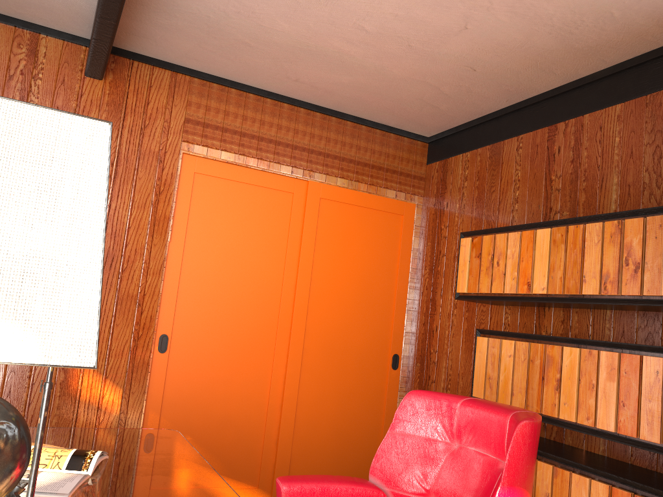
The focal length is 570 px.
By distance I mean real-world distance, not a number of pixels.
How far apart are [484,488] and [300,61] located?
2.39m

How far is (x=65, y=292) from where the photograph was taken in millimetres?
609

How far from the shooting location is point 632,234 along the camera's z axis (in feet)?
7.57

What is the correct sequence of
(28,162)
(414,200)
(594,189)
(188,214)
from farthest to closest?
(414,200) > (188,214) > (594,189) > (28,162)

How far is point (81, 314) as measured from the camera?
613mm

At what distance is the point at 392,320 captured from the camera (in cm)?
407

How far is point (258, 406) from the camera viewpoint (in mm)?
3625

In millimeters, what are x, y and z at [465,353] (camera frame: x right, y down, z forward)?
(833, 649, 3562)

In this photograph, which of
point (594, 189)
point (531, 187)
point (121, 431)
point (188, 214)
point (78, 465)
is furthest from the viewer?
point (188, 214)

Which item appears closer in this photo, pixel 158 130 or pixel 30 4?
pixel 30 4

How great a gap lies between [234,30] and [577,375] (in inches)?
91.3

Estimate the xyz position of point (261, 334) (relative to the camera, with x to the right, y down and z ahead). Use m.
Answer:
(-0.44, 0.55, 3.66)

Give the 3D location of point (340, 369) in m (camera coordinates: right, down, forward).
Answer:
(0.06, 0.81, 3.87)

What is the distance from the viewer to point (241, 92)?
3639 mm

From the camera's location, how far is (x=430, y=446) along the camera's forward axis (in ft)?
6.43

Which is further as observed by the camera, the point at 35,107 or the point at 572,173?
the point at 572,173

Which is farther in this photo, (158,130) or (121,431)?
(158,130)

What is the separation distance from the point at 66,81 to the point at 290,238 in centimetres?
159

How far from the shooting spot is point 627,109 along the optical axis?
110 inches

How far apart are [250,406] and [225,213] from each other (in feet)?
4.01

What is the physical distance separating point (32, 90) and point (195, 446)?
2.22m

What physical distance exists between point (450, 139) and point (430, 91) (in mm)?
675

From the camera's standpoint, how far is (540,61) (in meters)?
2.91
